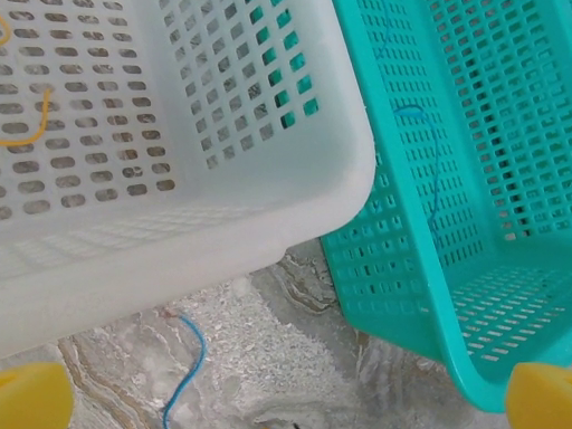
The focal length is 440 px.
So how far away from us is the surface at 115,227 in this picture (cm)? Around 18.7 cm.
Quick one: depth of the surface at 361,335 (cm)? Around 29.4 cm.
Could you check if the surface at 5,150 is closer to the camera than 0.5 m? Yes.
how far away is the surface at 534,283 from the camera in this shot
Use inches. Around 12.8 in.
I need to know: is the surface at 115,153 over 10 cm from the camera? Yes.
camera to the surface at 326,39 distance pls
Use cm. Around 18.5 cm.
